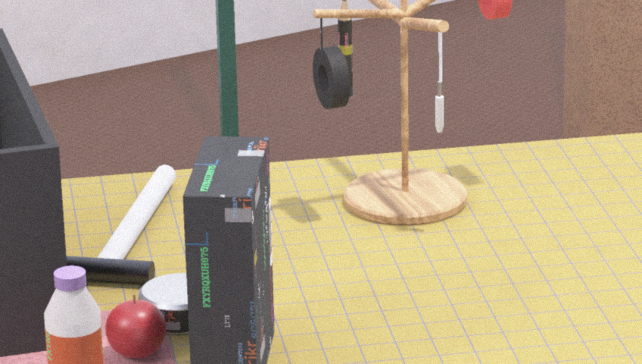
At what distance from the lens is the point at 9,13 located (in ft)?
17.469

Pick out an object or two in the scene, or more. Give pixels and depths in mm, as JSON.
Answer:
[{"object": "bottle", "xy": [73, 321], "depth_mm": 2222}, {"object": "hammer", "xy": [126, 237], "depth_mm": 2589}]

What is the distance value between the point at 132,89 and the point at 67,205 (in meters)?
2.663

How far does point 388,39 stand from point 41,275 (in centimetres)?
337.3

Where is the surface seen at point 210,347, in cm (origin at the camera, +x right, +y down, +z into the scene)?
(-10.6, 15.9, 225.6)

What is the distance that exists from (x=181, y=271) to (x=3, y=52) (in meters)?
0.309

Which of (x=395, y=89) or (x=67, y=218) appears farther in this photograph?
(x=395, y=89)

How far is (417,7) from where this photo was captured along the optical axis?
8.637 feet

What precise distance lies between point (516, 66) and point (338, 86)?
291.4 cm

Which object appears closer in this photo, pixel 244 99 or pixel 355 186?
pixel 355 186

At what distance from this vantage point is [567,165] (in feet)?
9.236

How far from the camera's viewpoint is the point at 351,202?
2.692m

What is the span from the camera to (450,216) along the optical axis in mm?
2678

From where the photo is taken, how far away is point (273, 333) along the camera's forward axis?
2.406 metres

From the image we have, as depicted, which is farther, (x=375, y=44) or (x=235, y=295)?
(x=375, y=44)

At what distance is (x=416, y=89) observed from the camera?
5.343 metres

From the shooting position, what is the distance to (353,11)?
2607 millimetres

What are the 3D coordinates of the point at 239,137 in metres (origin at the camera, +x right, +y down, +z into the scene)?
(-0.081, -0.044, 2.332)
